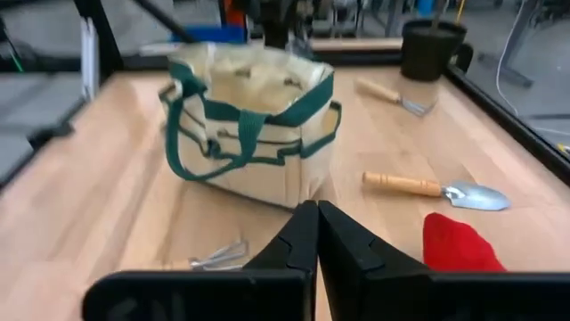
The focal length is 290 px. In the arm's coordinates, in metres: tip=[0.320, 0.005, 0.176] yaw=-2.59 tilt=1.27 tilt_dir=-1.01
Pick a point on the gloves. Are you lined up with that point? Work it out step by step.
Gloves: at (459, 245)
Going straight down, the gripper lands: below the image
Offset right in the image ≈ 0.133 m
Offset up in the image ≈ 0.075 m
Image right, in the arm's axes = (cos(yaw), sin(yaw)) = (cos(-2.59), sin(-2.59)) = (-0.852, -0.524)
Image up, in the arm's axes = (-sin(yaw), cos(yaw)) = (0.524, -0.852)
Move = offset right * image right + offset up * image up = 0.133 * (-0.852, -0.524) + 0.075 * (0.524, -0.852) = (-0.074, -0.134) m
Target = tip + move = (0.320, 0.005) + (-0.074, -0.134) = (0.246, -0.129) m
Distance to move = sqrt((-0.074)^2 + (-0.134)^2) = 0.153 m
Lined up (within 0.02 m)? 0.153 >= 0.02, so no
